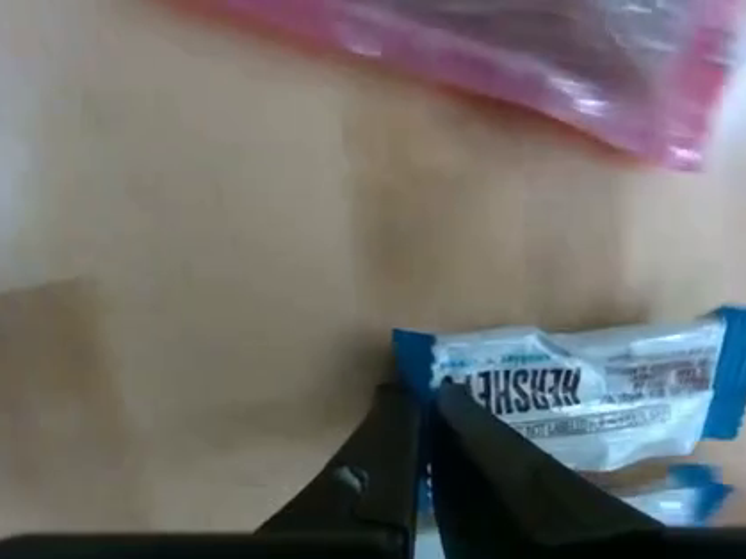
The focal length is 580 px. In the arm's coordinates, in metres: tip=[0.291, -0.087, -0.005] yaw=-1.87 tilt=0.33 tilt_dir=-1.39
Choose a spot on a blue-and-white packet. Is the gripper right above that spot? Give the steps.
Blue-and-white packet: pixel (577, 392)
Going straight down, the gripper lands at: (419, 400)
Error right in the image ≈ 0.031 m
Error up in the image ≈ 0.001 m
Image right, in the arm's axes = (cos(yaw), sin(yaw)) = (cos(-1.87), sin(-1.87)) = (-0.295, -0.956)
Image up, in the arm's axes = (-sin(yaw), cos(yaw)) = (0.956, -0.295)
Move = error right · image right + error up · image up = 0.031 · (-0.295, -0.956) + 0.001 · (0.956, -0.295) = (-0.008, -0.030) m
New position = tip + move = (0.291, -0.087) + (-0.008, -0.030) = (0.283, -0.117) m
Length of the move = √((-0.008)² + (-0.030)²) = 0.031 m
Lined up (within 0.02 m)? 0.031 ≥ 0.02, so no
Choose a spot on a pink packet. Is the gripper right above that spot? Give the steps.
Pink packet: pixel (526, 52)
Going straight down, the gripper lands at: (419, 400)
Error right in the image ≈ 0.018 m
Error up in the image ≈ 0.066 m
Image right, in the arm's axes = (cos(yaw), sin(yaw)) = (cos(-1.87), sin(-1.87)) = (-0.295, -0.956)
Image up, in the arm's axes = (-sin(yaw), cos(yaw)) = (0.956, -0.295)
Move = error right · image right + error up · image up = 0.018 · (-0.295, -0.956) + 0.066 · (0.956, -0.295) = (0.058, -0.037) m
New position = tip + move = (0.291, -0.087) + (0.058, -0.037) = (0.349, -0.124) m
Length of the move = √(0.058² + (-0.037)²) = 0.069 m
Lined up (within 0.02 m)? 0.069 ≥ 0.02, so no
